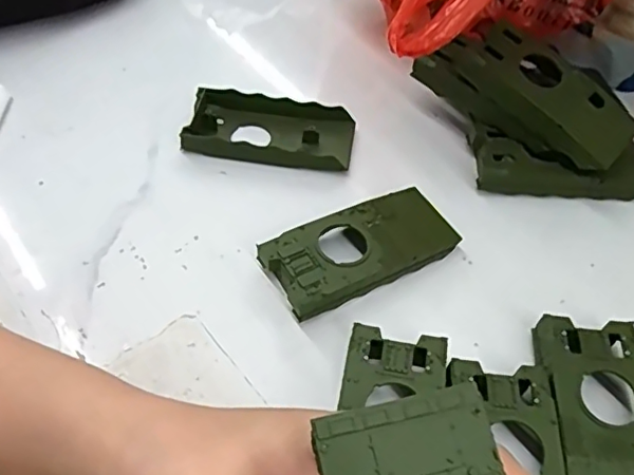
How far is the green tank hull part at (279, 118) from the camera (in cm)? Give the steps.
Endpoints: (182, 128), (351, 153)
Physical size ≈ 10.8 cm
Apparent size = √((351 − 182)² + (153 − 128)²) = 171 px
Focal length ≈ 590 px
Distance from the camera = focal length × physical size / apparent size = 590 × 10.8 / 171 = 37.3 cm
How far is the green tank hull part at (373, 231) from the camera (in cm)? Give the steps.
Endpoints: (280, 285), (439, 212)
Physical size ≈ 9.5 cm
Apparent size = √((439 − 280)² + (285 − 212)²) = 175 px
Distance from the camera = focal length × physical size / apparent size = 590 × 9.5 / 175 = 32.0 cm
